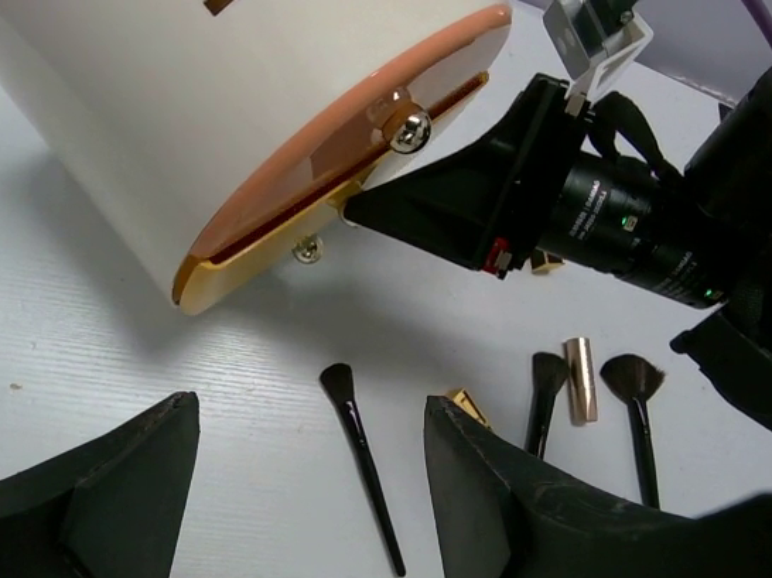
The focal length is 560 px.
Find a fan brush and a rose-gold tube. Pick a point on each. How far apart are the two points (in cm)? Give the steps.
Fan brush: at (638, 411), depth: about 54.8 cm
Rose-gold tube: at (579, 379), depth: about 52.1 cm
Difference across the image: about 8.0 cm
Depth difference = 54.8 - 52.1 = 2.7 cm
Straight-line distance = sqrt(difference across the image^2 + depth difference^2) = sqrt(8.0^2 + 2.7^2) = 8.4 cm
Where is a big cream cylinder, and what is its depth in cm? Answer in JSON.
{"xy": [170, 129], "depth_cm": 22.3}
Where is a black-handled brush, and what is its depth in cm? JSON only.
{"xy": [365, 468], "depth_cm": 43.4}
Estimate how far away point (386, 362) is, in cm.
46.7
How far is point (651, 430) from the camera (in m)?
0.56
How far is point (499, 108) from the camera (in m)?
0.57
